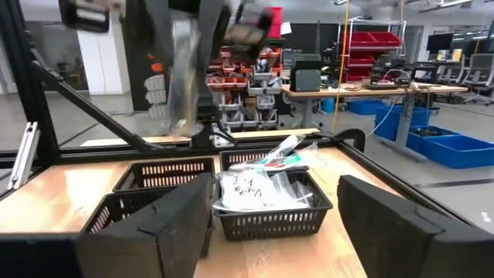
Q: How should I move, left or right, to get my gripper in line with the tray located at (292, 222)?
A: I'm going with right.
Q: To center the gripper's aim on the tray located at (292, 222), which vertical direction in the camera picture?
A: Down, as the camera sees it.
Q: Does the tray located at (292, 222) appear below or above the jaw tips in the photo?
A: The tray located at (292, 222) appears below the jaw tips in the photo.
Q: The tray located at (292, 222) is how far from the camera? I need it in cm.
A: I'd say 33.3 cm.
